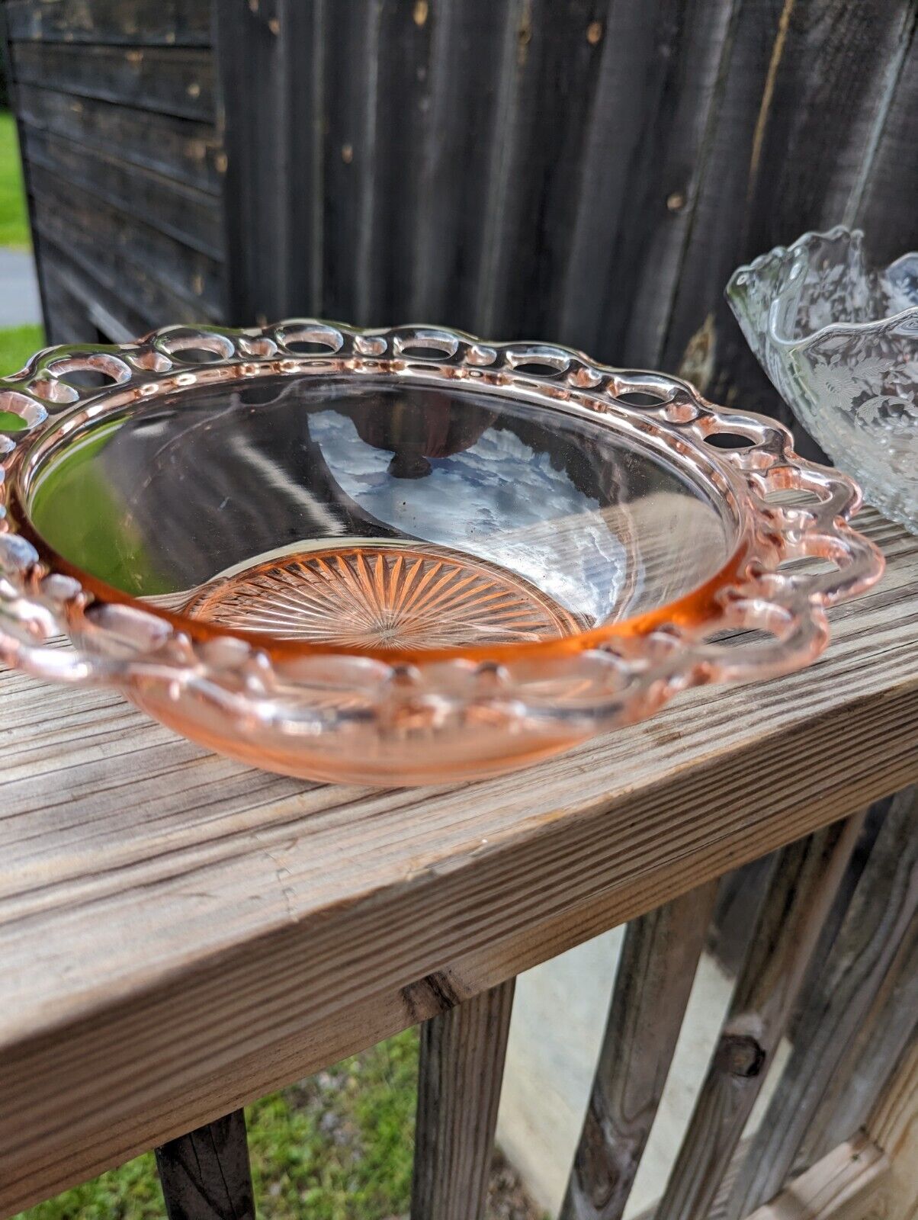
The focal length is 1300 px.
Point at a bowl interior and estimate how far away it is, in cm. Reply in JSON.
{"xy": [376, 510], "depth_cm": 35.9}
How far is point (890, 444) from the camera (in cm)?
35.4
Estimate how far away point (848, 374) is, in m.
0.356
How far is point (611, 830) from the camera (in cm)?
30.3
